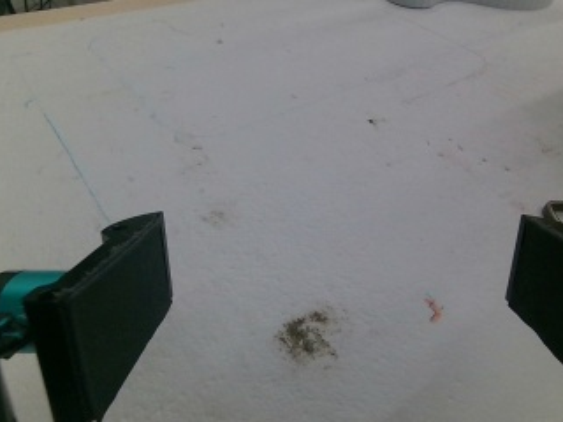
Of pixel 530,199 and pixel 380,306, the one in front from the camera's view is pixel 380,306.
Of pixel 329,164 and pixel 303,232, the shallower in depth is pixel 303,232.
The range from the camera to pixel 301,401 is 13.4cm.
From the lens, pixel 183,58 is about 31.3cm away.
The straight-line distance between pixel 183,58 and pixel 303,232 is 20.3cm.
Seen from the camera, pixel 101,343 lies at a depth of 6.6cm.
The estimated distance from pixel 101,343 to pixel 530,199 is 23.8cm.
